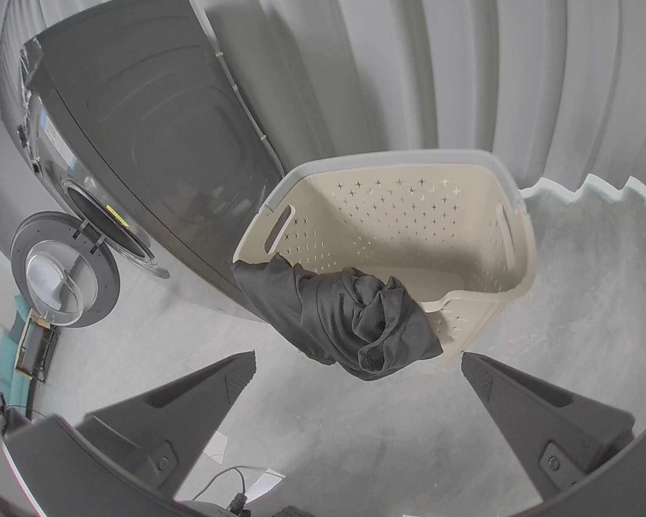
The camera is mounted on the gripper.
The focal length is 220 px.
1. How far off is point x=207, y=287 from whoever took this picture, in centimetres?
48.8 cm
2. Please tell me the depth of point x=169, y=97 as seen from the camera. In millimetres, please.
320 mm
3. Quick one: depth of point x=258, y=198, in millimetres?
578 mm
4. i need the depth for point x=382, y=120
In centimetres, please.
59.3 cm
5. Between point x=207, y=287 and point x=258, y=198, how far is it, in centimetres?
26.1 cm
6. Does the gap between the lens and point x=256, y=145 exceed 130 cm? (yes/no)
no
